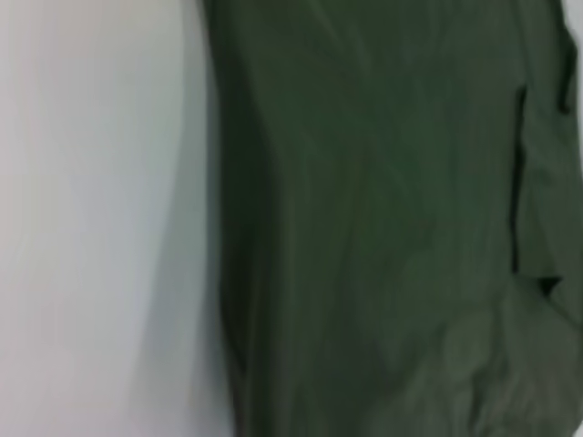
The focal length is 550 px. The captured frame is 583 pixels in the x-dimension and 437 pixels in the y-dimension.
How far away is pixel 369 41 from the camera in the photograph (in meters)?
0.340

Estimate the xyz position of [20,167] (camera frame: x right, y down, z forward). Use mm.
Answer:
(-84, -17, 178)

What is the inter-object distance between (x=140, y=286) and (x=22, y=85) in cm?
7.8

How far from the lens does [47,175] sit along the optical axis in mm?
184

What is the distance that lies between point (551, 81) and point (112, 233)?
0.497 meters

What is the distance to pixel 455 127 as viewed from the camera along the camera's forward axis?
40.2 cm

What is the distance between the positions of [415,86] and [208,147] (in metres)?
0.191

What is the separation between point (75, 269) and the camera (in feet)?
0.610

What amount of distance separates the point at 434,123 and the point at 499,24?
0.176m

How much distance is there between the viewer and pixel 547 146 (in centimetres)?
51.7

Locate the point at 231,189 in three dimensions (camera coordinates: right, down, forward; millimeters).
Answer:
(-23, -14, 240)

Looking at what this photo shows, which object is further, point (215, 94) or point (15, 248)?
point (215, 94)

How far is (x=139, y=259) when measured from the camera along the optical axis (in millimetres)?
202

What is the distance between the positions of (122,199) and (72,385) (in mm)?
65

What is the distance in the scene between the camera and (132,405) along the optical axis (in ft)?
0.633

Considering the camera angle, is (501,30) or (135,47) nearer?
(135,47)

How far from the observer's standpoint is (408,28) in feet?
1.237

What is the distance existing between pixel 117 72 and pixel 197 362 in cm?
11.4

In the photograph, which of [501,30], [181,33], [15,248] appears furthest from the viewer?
[501,30]

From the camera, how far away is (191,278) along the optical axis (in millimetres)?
218

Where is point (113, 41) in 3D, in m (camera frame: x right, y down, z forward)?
(-0.065, -0.068, 0.211)

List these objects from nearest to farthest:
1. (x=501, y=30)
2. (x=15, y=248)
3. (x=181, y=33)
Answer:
1. (x=15, y=248)
2. (x=181, y=33)
3. (x=501, y=30)

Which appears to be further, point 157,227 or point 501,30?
point 501,30
